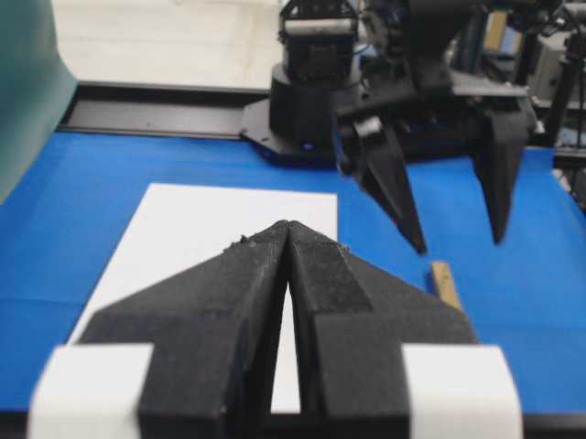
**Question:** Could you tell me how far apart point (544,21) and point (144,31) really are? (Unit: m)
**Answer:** about 3.254 meters

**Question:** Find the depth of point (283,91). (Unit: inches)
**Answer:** about 28.3 inches

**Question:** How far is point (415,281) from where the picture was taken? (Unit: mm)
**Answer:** about 555 millimeters

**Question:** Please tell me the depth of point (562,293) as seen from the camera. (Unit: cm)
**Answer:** about 10.3 centimeters

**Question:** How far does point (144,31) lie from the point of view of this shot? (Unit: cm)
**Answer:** about 348.8 centimeters

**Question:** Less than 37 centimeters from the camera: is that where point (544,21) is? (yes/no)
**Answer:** no

